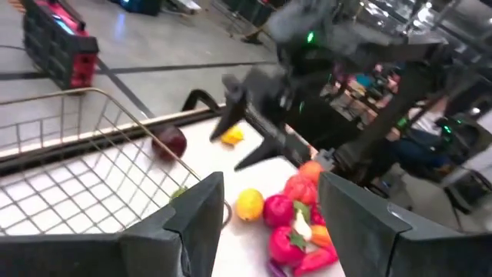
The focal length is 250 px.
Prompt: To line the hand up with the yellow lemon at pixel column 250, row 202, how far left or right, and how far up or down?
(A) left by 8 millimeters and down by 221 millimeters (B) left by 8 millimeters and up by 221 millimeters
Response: (A)

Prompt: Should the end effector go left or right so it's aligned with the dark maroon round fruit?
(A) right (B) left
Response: (B)

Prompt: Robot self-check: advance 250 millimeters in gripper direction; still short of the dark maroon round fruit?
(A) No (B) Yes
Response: (B)

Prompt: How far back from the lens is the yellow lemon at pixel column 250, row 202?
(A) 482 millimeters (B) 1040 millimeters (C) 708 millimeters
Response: (A)

